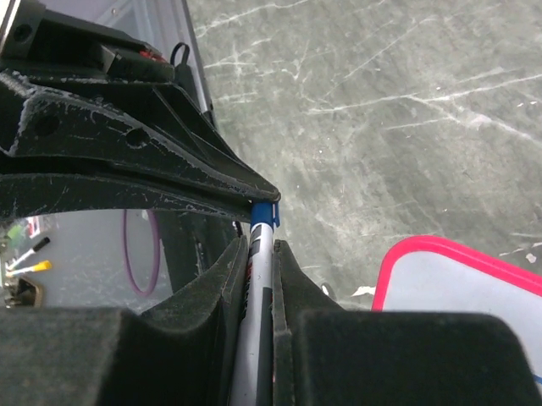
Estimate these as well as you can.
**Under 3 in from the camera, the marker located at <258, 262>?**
No.

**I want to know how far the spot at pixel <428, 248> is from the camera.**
6.3 in.

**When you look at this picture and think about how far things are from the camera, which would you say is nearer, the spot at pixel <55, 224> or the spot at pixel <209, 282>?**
The spot at pixel <209, 282>.

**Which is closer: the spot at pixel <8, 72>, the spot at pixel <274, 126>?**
The spot at pixel <8, 72>.

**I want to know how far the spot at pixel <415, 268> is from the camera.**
6.7 in.

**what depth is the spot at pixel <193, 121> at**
7.5 in.

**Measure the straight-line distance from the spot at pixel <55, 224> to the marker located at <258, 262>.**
24.7 in.

